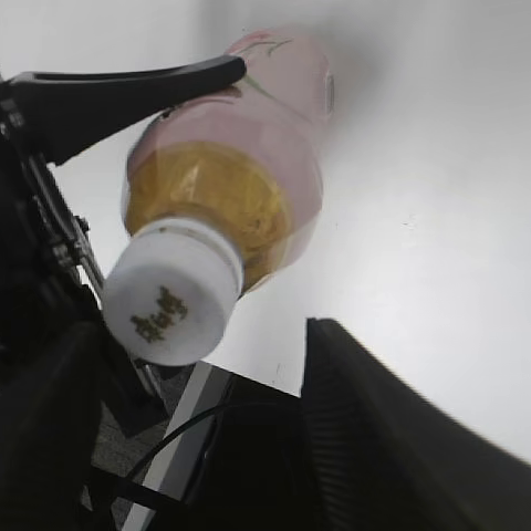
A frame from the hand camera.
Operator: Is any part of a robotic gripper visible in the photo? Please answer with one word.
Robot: Yes
Operator: What advance is still needed to bring the fingertips level with the bottle seen at (235, 166)? Answer in m.
Robot: 0.033 m
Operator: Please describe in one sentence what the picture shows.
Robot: A black gripper is positioned around a bottle with a white cap, a pink label and amber-coloured contents, above a pale surface.
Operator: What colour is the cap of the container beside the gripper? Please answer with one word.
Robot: White
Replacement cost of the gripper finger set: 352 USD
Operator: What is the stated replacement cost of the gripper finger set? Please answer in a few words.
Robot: 352 USD
